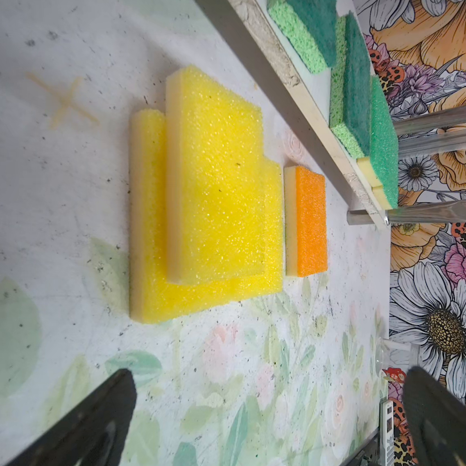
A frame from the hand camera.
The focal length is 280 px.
Suppose a depth-based mist overlay is applied to the picture. Which of the orange foam sponge at 304,184 or the dark green sponge at 304,16 would be hidden more by the mist?
the orange foam sponge
To remove the orange foam sponge at 304,184 from the shot by discarding one half, right or left, which half goes?
right
Where would you grab the dark green sponge at 304,16, its left or right side, to pull it out toward the nearest side edge of the image?
right
Which side of the photo, bottom or top, should a crop start from so that the dark green sponge at 304,16 disappears before the orange foam sponge at 304,184?
top
In OpenGL-style texture coordinates with v = 0 at the bottom of the image, which has the smaller v, the dark green sponge at 304,16 or the orange foam sponge at 304,184?
the orange foam sponge
